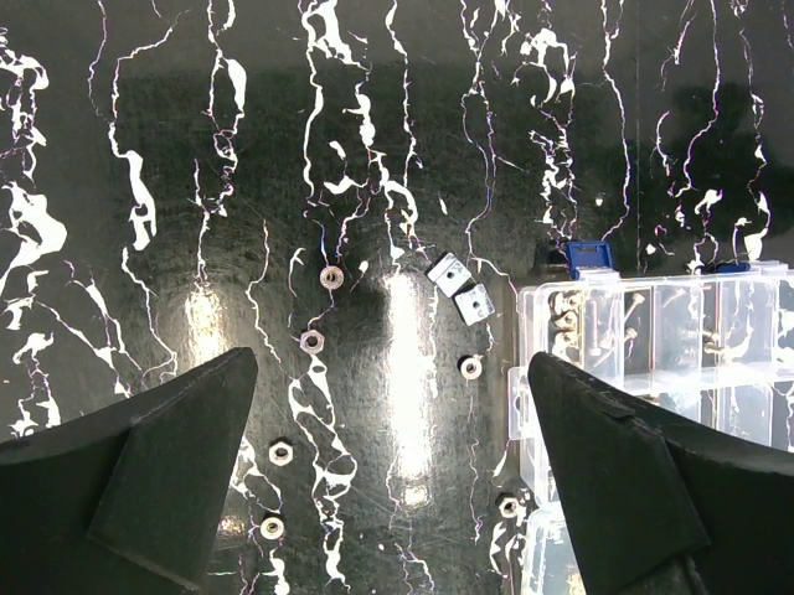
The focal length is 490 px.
**Say the blue latch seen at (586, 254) is blown leftward. Does it drift toward the middle or the edge of the image?**
the middle

**Which direction, left or right, must x grow across the image so that the blue latch gets a larger x than the round nut seen at (279, 453)?**
right

